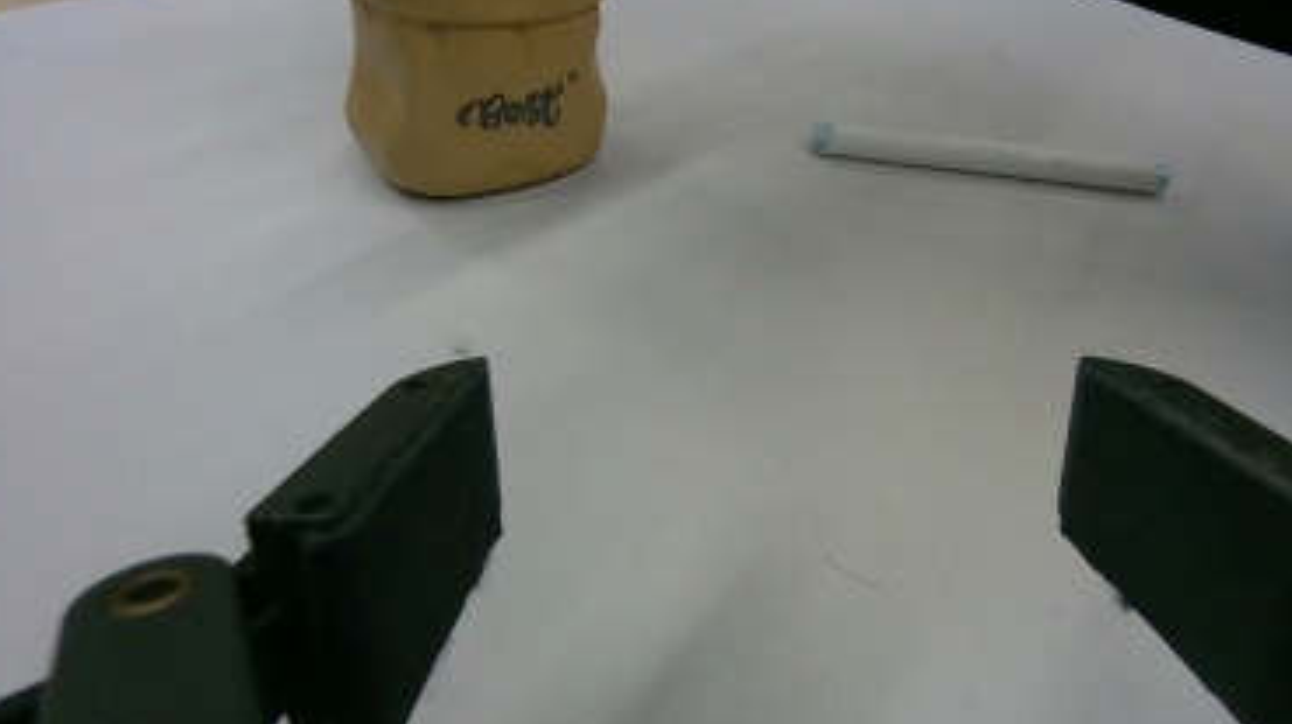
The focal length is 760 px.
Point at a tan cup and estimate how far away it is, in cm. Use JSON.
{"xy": [477, 99], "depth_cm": 22.7}
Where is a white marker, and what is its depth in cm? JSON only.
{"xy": [838, 141], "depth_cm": 29.5}
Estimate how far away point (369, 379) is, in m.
0.194
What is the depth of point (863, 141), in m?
0.295
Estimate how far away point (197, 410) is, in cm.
18.1
